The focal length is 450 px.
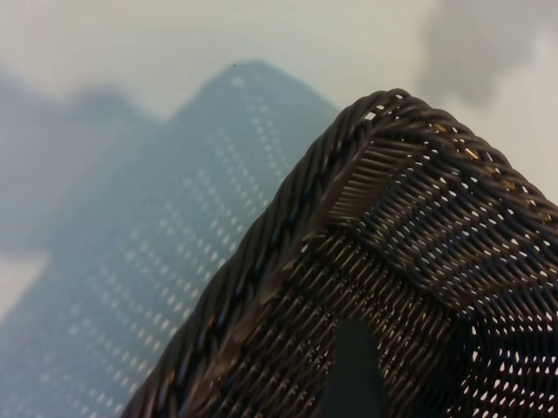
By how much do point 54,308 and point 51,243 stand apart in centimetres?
1.8

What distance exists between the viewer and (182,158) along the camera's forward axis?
0.139m

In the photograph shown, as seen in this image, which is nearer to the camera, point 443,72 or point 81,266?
point 81,266

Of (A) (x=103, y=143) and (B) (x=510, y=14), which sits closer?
(A) (x=103, y=143)

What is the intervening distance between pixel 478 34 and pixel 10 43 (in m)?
0.182

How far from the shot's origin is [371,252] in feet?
0.522

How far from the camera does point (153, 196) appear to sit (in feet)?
0.447

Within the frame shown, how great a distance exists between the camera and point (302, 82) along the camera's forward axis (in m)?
0.163

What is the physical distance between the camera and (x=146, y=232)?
0.438ft

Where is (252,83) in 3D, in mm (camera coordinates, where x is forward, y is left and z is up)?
(155, 11, 39)

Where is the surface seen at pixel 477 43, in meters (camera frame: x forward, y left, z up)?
(0.200, -0.085, 0.068)

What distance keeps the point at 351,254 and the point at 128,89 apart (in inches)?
3.57

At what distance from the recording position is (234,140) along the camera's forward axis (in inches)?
5.78

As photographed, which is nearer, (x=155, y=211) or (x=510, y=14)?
(x=155, y=211)

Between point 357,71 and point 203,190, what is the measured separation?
0.077m

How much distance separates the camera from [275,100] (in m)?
0.156

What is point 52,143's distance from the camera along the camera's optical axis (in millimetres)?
129

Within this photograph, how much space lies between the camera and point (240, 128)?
0.149 m

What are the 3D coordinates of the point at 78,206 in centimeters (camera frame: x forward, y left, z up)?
(12.8, 5.8, -0.3)
